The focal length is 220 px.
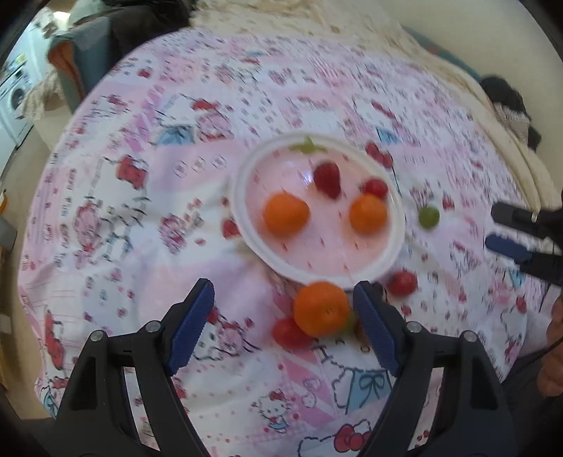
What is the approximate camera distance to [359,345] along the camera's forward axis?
0.165 meters

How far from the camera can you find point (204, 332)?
0.153 metres

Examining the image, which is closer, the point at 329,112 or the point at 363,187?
the point at 363,187

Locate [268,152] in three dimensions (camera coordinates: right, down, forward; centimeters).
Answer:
(-1.7, -8.6, 24.4)

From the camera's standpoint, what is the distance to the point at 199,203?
20.9 centimetres

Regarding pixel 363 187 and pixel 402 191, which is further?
pixel 402 191

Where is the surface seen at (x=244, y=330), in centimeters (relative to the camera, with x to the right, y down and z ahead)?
(-3.2, 8.7, 16.2)

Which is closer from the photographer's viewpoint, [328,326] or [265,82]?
[328,326]

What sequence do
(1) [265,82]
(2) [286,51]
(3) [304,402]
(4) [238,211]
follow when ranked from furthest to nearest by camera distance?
1. (2) [286,51]
2. (1) [265,82]
3. (4) [238,211]
4. (3) [304,402]

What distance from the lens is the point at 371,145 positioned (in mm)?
281

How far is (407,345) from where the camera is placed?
0.204ft

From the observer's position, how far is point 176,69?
0.974 feet

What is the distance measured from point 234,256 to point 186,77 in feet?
1.121

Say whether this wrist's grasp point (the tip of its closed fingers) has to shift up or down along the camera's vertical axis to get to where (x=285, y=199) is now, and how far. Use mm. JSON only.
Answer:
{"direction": "up", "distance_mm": 59}

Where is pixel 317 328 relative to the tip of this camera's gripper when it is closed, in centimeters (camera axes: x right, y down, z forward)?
(2.5, 3.7, 0.8)

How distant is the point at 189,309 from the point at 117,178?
0.195 metres

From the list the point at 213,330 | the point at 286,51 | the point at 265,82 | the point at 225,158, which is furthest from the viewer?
the point at 286,51

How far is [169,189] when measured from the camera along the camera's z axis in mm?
208

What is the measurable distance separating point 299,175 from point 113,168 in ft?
0.740

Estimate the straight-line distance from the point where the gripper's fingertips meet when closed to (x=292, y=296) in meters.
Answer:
0.063

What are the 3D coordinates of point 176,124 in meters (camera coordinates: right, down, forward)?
(-0.138, -0.131, 0.234)

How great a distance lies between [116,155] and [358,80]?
492 mm

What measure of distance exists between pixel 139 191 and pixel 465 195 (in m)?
0.478

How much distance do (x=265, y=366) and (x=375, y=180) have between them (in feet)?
0.752

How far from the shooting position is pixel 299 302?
0.482 feet

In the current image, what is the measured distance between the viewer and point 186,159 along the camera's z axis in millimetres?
222

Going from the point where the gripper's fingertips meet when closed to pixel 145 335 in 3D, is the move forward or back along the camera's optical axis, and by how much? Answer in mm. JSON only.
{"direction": "back", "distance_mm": 70}
